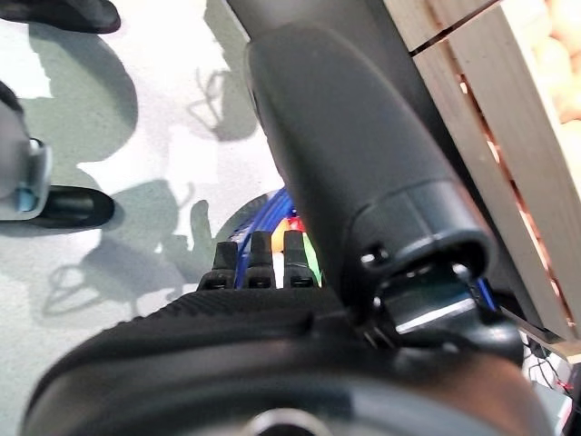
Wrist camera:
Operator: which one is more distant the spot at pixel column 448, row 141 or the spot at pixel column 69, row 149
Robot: spot at pixel column 69, row 149
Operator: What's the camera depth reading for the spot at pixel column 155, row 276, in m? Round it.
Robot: 0.49
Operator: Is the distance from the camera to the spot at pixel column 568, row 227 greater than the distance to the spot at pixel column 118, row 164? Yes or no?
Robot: no
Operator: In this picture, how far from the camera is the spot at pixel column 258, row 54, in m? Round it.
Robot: 0.07
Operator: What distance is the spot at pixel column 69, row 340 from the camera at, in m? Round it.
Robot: 0.43
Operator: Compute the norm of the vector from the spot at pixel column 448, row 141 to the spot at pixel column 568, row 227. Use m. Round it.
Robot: 0.14
